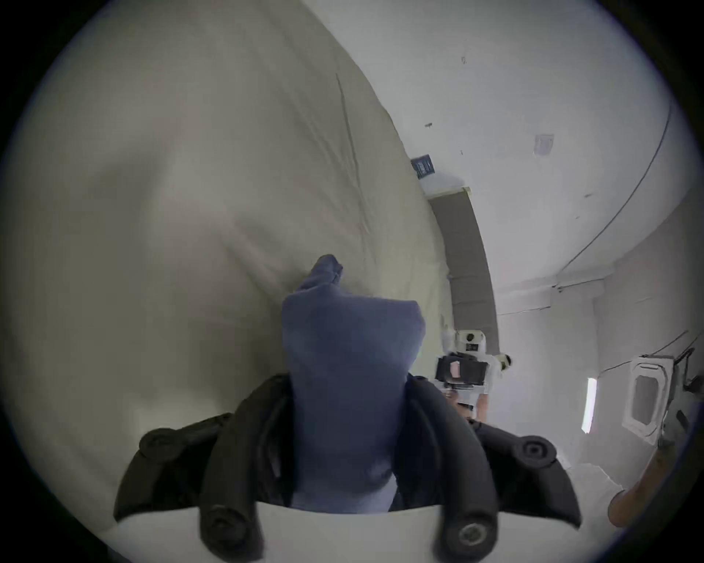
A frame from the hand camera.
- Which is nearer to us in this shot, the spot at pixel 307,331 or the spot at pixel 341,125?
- the spot at pixel 307,331
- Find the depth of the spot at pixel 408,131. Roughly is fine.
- approx. 940 millimetres
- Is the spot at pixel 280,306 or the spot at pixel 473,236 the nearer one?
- the spot at pixel 280,306
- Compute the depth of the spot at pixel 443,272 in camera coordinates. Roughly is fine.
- approx. 1073 millimetres
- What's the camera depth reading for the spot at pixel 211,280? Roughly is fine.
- approx. 99 millimetres
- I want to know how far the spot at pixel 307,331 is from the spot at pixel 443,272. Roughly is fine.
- approx. 1117 millimetres
